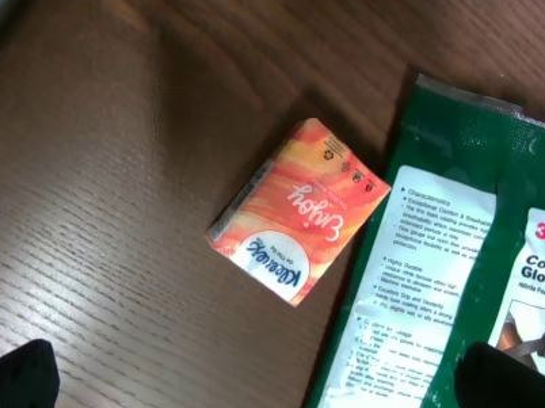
- Which side of the green glove pack at pixel (503, 222) would you tap to send it toward the middle of the picture, left or right?
(A) right
(B) left
- (A) right
- If some code reports x(the green glove pack at pixel (503, 222)) < x(the small orange tissue pack at pixel (284, 229)) for this photo, which way across the image, left or right, does its x-axis run?
(A) left
(B) right
- (A) left
